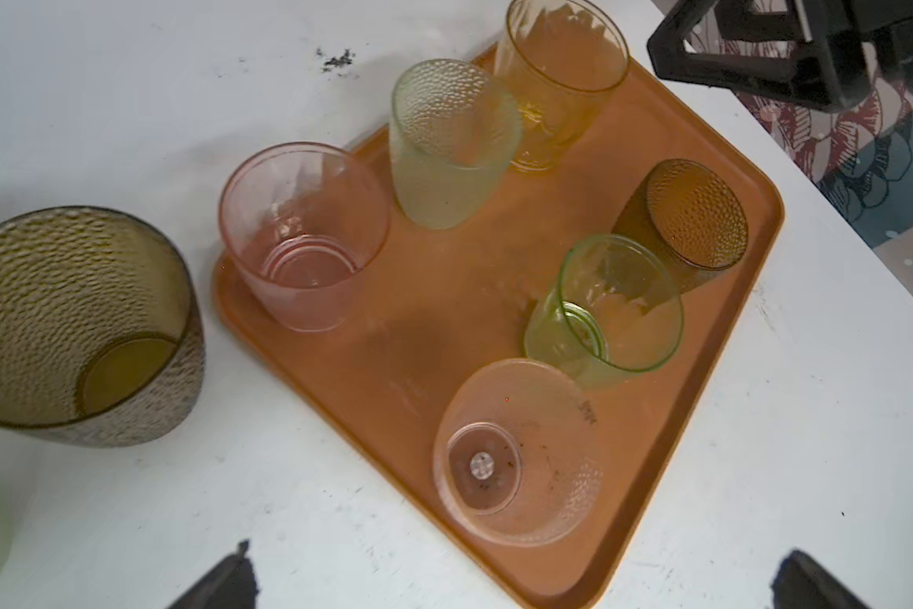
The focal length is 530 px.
In the camera's view, would moving the gripper a little to the right bring it sideways nearer to the upright olive-brown dimpled tumbler at <59, 324>? No
As a diptych made by cutting this image in two, which panel shows the upright olive-brown dimpled tumbler at <59, 324>, right or left? Left
